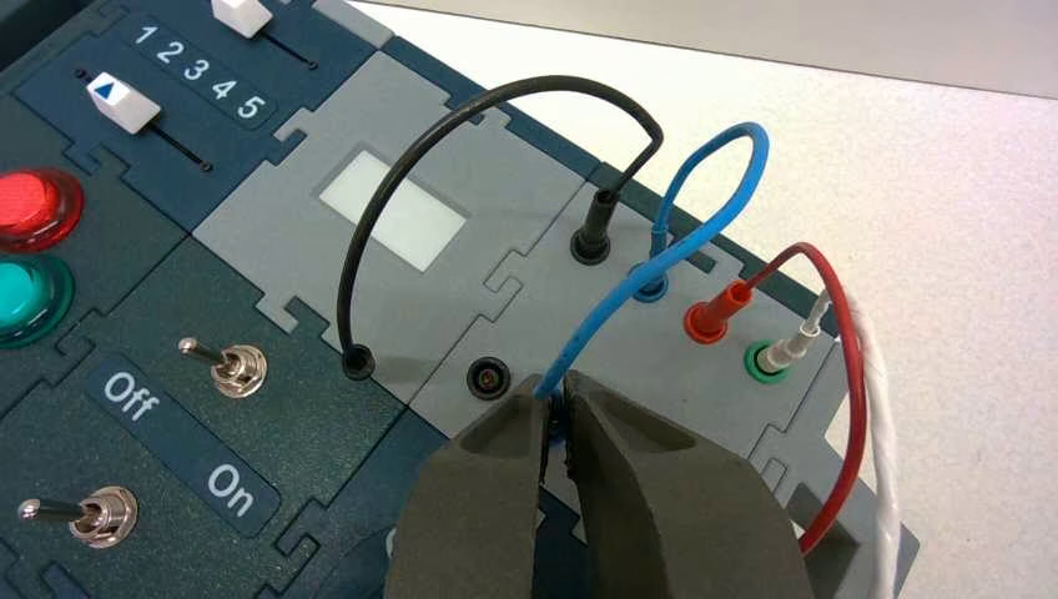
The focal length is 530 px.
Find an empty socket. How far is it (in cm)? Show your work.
Location: (485, 374)
Edge pixels: (467, 378), (510, 378)
Apparent size = 510 - 467 = 43 px
True size ≈ 1.4 cm
Depth = focal length * true size / apparent size = 530 * 1.4 / 43 = 17.3 cm
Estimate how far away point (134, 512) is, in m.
0.15
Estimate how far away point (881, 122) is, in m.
0.30
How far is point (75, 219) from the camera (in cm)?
18.3
